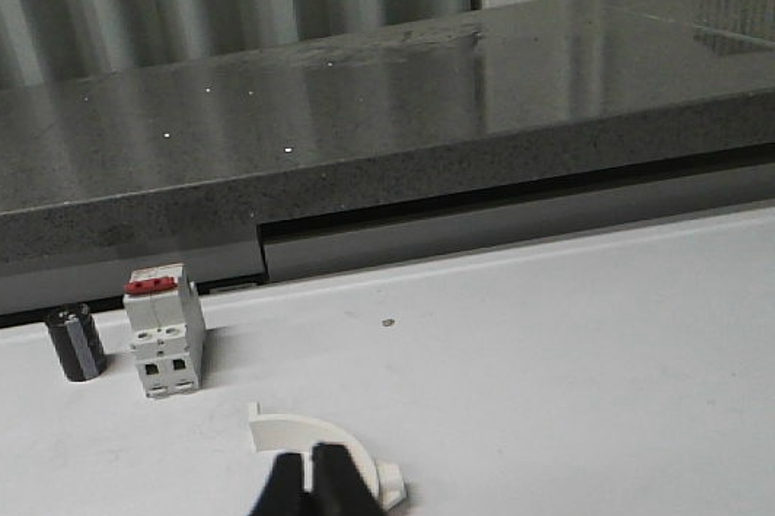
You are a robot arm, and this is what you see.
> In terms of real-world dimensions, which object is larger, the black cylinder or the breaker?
The breaker
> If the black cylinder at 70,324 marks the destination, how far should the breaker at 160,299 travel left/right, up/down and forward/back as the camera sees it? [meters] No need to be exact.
Left by 0.06 m / down by 0.02 m / forward by 0.03 m
